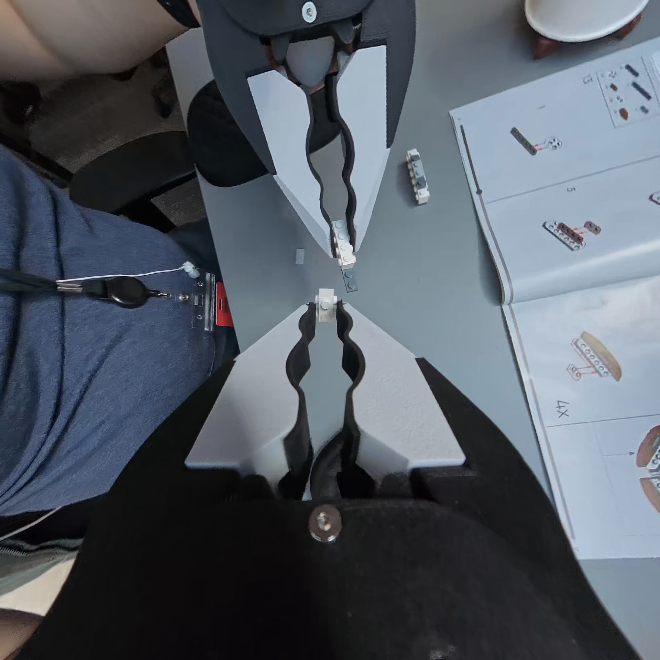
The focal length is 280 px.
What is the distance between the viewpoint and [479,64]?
0.26m

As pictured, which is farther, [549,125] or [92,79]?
[92,79]

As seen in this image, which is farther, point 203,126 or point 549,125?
point 203,126

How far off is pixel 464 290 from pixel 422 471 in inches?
8.60

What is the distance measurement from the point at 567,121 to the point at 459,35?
136 millimetres

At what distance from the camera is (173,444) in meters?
0.07

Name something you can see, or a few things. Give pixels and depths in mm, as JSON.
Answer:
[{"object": "small white brick", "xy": [326, 305], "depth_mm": 147}, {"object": "open instruction booklet", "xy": [571, 285], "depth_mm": 220}]

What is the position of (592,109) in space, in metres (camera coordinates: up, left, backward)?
(0.187, -0.223, -0.235)

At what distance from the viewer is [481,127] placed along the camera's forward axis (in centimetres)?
25.5

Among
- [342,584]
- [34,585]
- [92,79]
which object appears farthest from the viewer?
[92,79]

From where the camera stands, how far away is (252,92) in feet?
0.43

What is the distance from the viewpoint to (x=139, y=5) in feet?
0.65

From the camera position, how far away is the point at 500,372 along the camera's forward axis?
23.3 cm

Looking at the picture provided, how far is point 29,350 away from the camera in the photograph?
9.12 inches

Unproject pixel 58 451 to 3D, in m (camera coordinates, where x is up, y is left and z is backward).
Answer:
(-0.113, 0.253, -0.257)

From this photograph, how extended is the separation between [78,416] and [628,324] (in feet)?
1.55

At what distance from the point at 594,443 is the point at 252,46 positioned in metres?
0.33

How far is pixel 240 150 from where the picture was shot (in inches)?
11.59
